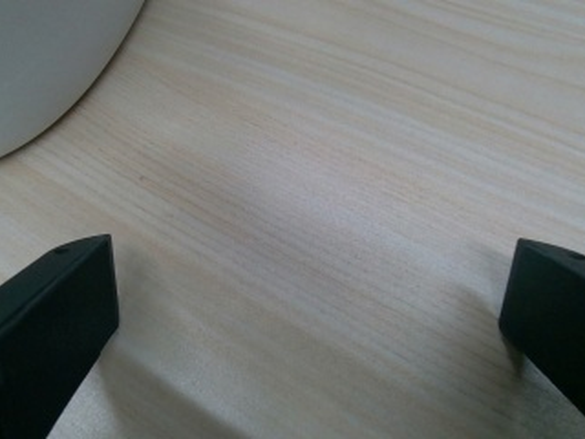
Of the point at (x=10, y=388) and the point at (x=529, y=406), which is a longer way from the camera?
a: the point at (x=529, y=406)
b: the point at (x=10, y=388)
a: the point at (x=529, y=406)
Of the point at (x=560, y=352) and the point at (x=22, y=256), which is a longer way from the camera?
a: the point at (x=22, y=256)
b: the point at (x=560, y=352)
a: the point at (x=22, y=256)
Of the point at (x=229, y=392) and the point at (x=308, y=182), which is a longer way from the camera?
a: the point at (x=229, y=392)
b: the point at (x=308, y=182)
b: the point at (x=308, y=182)
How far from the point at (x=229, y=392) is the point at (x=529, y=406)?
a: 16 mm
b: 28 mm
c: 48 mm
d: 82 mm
d: 82 mm
